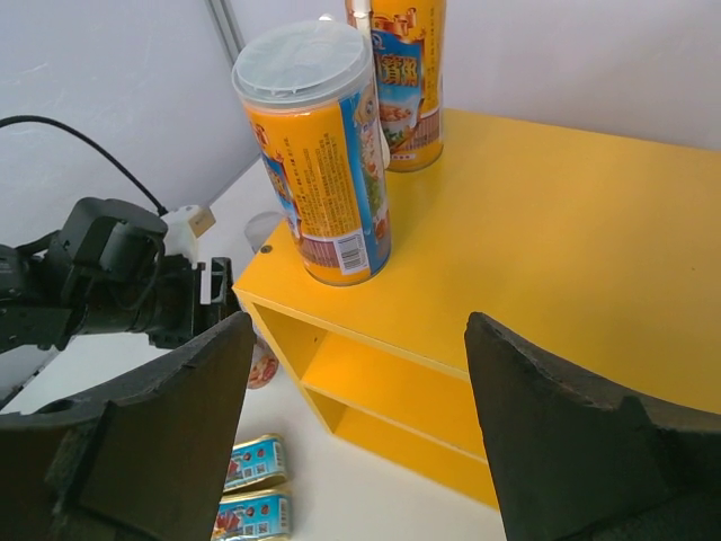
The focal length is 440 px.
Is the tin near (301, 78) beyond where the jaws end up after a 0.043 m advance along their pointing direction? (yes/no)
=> yes
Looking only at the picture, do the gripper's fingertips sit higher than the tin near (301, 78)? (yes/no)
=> no
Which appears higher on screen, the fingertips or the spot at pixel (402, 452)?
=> the fingertips
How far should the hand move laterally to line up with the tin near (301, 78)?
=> left: 0.025 m
